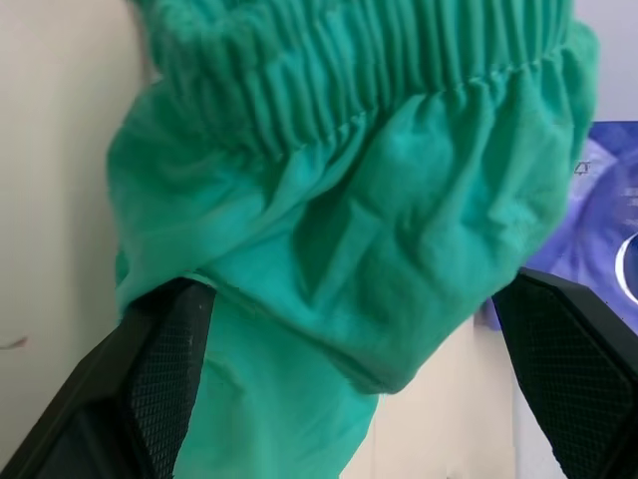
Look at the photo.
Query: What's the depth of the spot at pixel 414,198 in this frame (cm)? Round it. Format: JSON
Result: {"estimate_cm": 7}
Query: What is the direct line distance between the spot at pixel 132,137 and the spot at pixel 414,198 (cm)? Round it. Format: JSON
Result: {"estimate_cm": 6}
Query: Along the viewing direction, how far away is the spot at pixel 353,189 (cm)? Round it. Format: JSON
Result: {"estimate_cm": 8}
